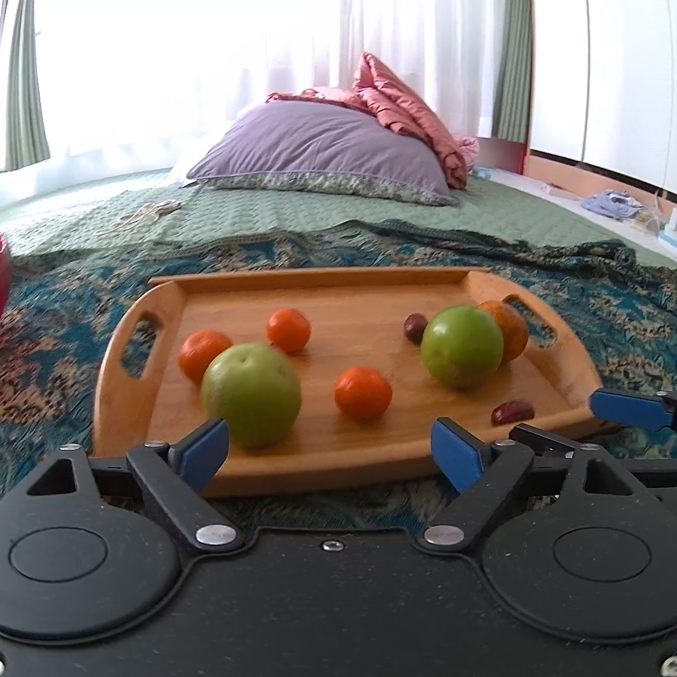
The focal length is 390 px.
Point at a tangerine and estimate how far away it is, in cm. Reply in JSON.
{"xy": [361, 391], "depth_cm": 23.1}
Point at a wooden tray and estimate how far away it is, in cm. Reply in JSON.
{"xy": [355, 309], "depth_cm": 36.9}
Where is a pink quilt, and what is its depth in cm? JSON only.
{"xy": [379, 92], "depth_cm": 104.1}
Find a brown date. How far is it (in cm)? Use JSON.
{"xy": [515, 410], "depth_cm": 22.6}
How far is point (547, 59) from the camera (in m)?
1.19
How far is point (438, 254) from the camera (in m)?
0.52
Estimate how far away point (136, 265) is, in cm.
46.4
